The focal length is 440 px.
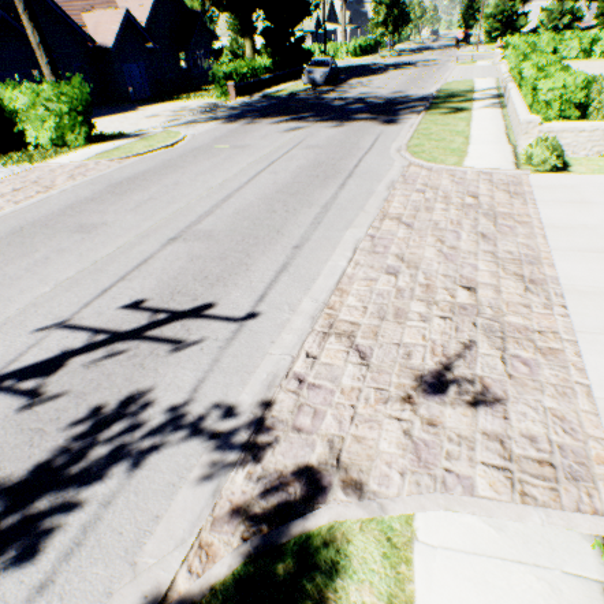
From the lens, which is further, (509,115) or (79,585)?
(509,115)

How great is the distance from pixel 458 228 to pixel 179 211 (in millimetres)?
6352

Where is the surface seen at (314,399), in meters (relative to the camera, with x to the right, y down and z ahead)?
(0.14, 1.07, 4.66)

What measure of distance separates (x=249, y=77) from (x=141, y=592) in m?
33.8

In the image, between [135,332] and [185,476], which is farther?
[135,332]

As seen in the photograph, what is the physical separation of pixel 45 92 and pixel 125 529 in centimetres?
1876

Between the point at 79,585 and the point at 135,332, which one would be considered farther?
the point at 135,332

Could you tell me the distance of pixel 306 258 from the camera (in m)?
7.81

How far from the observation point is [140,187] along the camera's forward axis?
1263 cm

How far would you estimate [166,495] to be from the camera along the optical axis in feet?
12.5

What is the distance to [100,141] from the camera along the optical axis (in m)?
19.1

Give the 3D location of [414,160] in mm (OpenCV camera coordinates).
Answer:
(3249, -4015, 12820)

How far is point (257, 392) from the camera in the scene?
485 centimetres

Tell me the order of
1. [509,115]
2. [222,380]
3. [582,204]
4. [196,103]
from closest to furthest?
[222,380] < [582,204] < [509,115] < [196,103]

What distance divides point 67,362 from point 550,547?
5590 millimetres

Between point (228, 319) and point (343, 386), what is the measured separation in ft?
7.19

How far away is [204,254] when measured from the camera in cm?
831

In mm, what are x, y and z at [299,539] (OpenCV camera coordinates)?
(-15, 1840, 3258)

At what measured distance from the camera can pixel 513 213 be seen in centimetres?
893

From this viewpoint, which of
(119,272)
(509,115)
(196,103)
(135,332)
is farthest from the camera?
(196,103)

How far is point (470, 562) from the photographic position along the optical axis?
300 cm

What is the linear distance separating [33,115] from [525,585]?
21212 millimetres

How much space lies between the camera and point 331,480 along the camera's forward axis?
12.3ft
